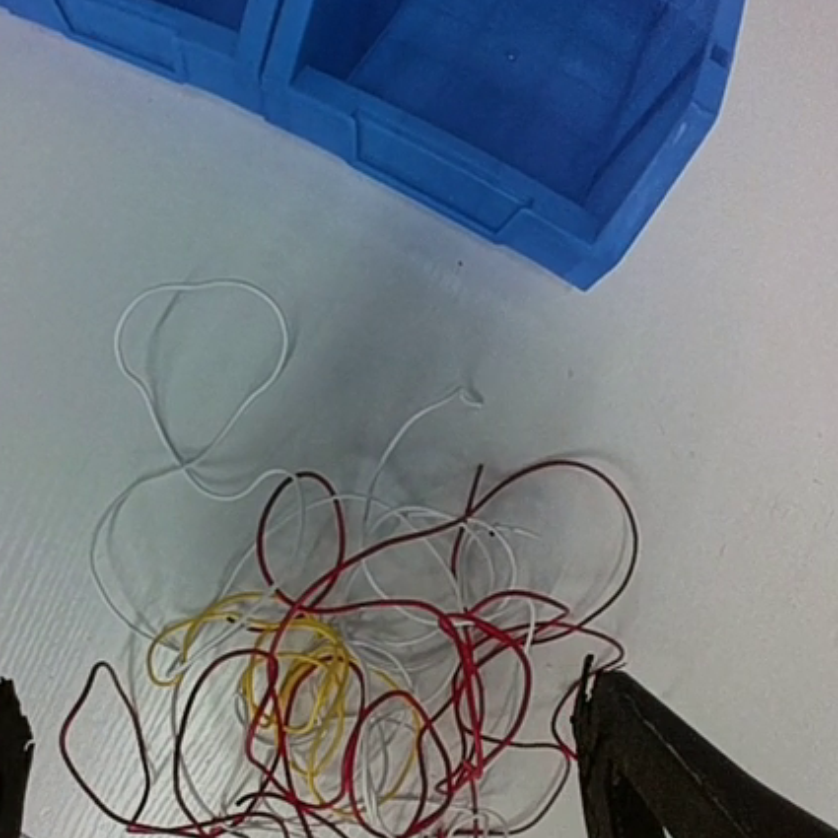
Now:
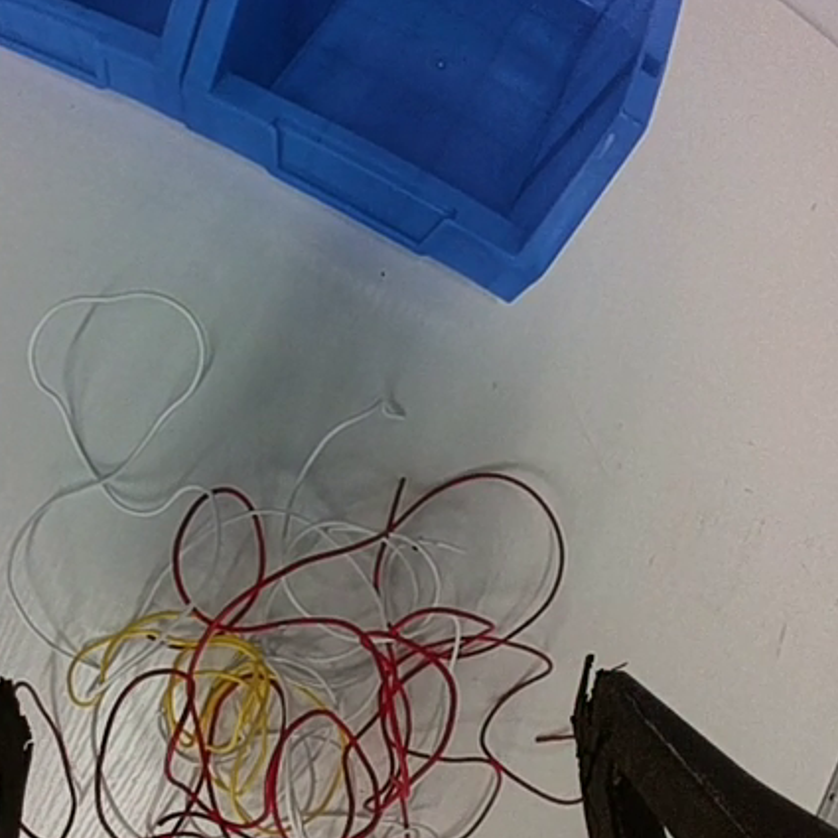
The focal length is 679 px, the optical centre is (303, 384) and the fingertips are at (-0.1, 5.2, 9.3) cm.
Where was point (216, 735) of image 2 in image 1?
[292, 717]
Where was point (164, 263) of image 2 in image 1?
[246, 252]
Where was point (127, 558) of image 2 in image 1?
[208, 542]
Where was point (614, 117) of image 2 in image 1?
[685, 107]
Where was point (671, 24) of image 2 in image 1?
[737, 14]
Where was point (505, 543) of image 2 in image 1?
[580, 529]
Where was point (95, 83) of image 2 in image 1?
[173, 78]
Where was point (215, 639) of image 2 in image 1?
[296, 622]
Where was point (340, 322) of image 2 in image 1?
[418, 310]
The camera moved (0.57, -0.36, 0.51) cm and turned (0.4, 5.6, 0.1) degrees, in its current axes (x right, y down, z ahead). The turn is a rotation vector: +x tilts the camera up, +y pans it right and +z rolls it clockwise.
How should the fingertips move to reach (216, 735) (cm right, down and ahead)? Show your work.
Same point in image 1: (292, 717)
Lens distortion: too large to triangulate
Depth by eye ≈ 23.8 cm
Right of the camera ≈ -3.4 cm
Down from the camera ≈ 13.6 cm
From the fingertips = (right, down, depth) - fingertips = (-3.4, 13.6, 23.8) - (-0.1, 5.2, 9.3) = (-3.3, 8.4, 14.5) cm
Between the fingers? no
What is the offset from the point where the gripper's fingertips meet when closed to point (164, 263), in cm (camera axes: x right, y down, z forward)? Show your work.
Same point in image 1: (246, 252)
Lens distortion: too large to triangulate
Depth by eye ≈ 27.6 cm
Right of the camera ≈ -5.8 cm
Down from the camera ≈ -5.0 cm
From the fingertips = (right, down, depth) - fingertips = (-5.8, -5.0, 27.6) - (-0.1, 5.2, 9.3) = (-5.7, -10.2, 18.3) cm
Between the fingers? no
